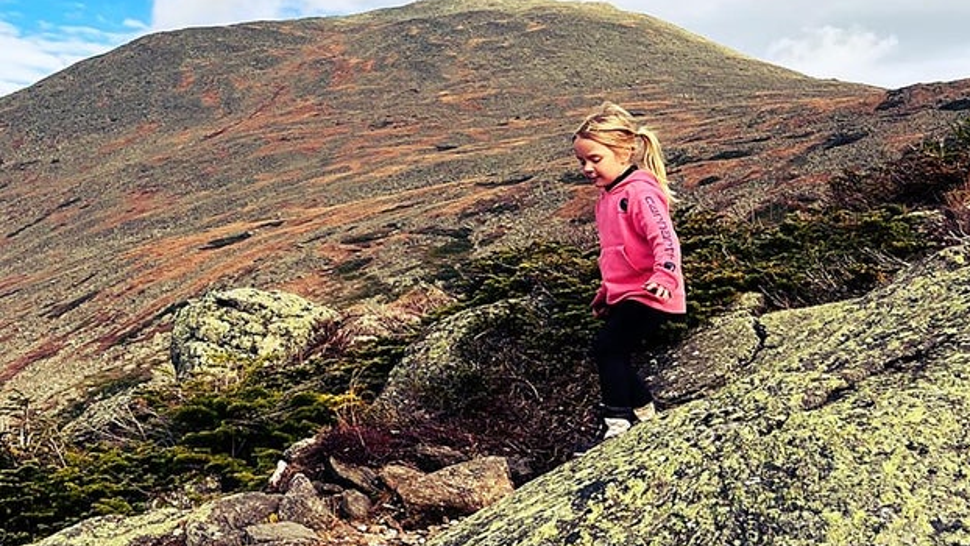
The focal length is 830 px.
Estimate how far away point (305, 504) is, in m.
4.340
